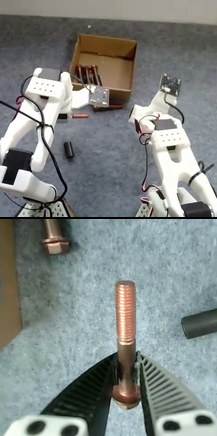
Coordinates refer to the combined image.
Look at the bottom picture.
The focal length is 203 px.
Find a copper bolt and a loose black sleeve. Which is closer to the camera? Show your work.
Copper bolt: pixel (126, 322), depth ≈ 10.6 cm
Loose black sleeve: pixel (206, 322), depth ≈ 15.4 cm
Comparison: 10.6 < 15.4
Closer to the camera: copper bolt
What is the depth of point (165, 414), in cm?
7.9
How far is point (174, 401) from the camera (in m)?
0.09
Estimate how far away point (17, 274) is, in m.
0.15
